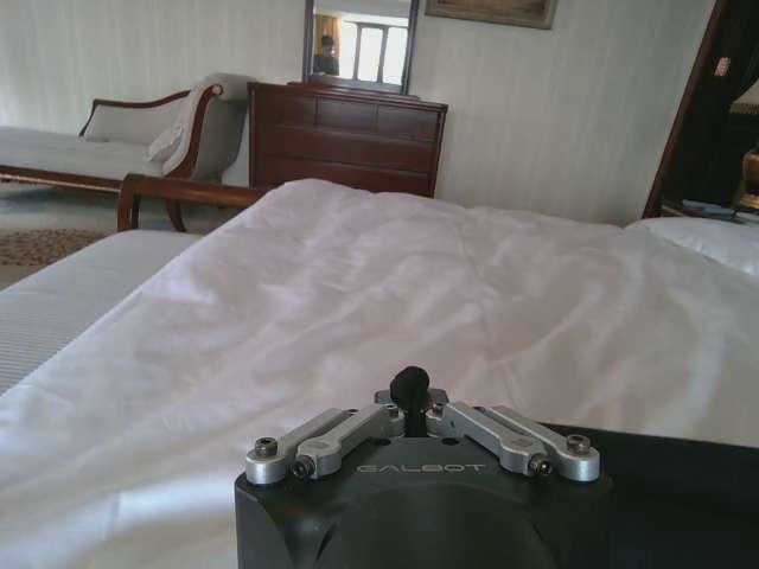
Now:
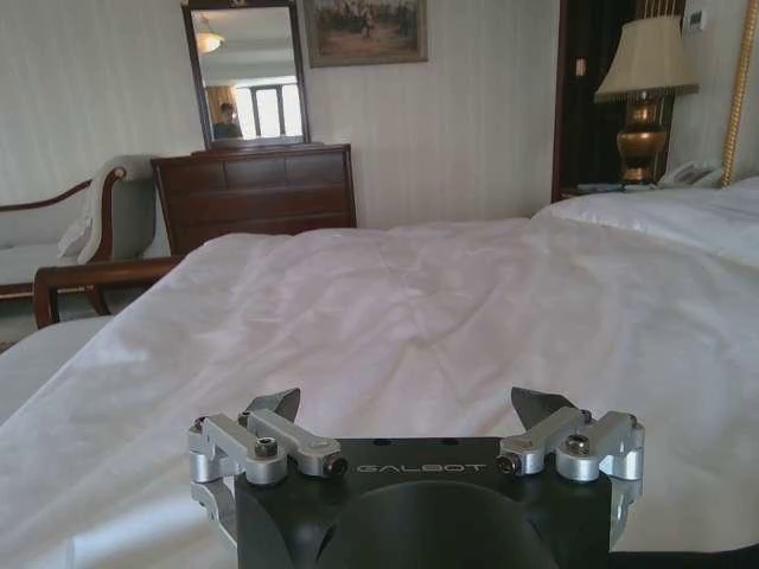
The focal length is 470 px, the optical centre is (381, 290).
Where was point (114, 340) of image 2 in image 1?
[185, 274]
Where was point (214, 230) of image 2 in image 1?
[293, 165]
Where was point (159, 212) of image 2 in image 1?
[245, 137]
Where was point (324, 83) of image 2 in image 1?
[436, 34]
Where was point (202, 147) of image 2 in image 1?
[298, 78]
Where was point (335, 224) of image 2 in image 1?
[415, 189]
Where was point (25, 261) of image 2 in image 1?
[117, 158]
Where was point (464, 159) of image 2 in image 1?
[562, 144]
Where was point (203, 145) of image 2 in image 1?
[300, 76]
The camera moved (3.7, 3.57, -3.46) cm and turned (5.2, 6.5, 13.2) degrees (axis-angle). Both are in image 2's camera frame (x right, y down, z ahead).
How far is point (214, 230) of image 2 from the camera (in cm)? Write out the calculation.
Same point in image 1: (293, 165)
Lens distortion: small
Without the rotation = (293, 165) rotated by (-5.2, -6.5, -13.2) degrees = (217, 236)
Disparity in y = 236 − 230 = 6 px, too small to triangulate
Estimated depth ≈ 285.3 cm
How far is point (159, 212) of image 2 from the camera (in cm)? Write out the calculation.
Same point in image 1: (245, 137)
Lens distortion: small
Without the rotation = (245, 137) rotated by (-5.2, -6.5, -13.2) degrees = (161, 219)
Disparity in y = 219 − 212 = 7 px, too small to triangulate
Estimated depth ≈ 302.3 cm
